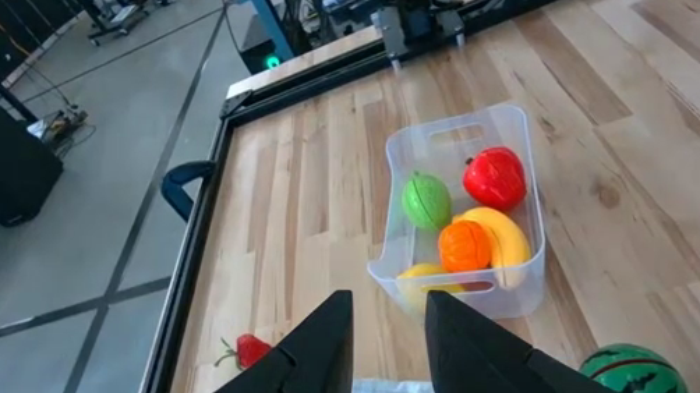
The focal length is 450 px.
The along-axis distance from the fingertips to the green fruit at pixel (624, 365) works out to 131 mm.
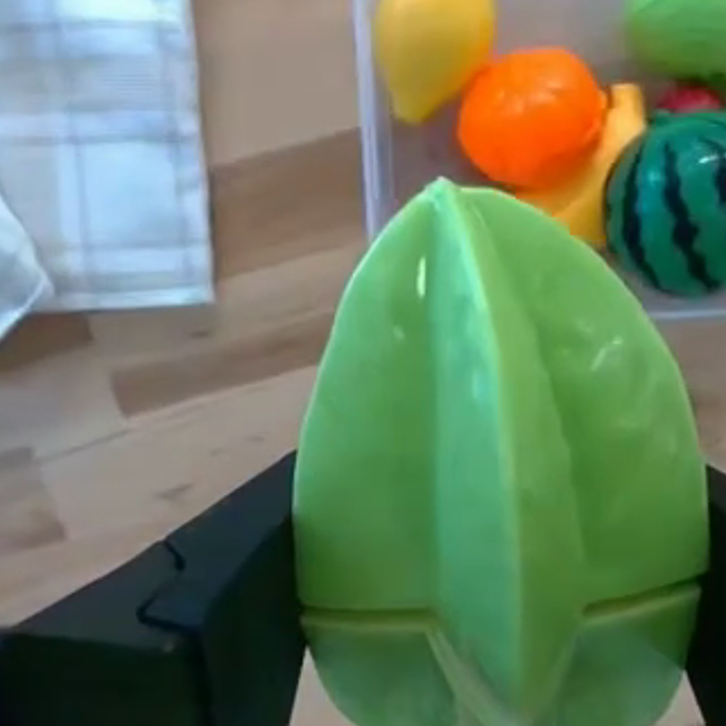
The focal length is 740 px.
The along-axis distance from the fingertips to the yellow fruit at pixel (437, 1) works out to 178 mm.
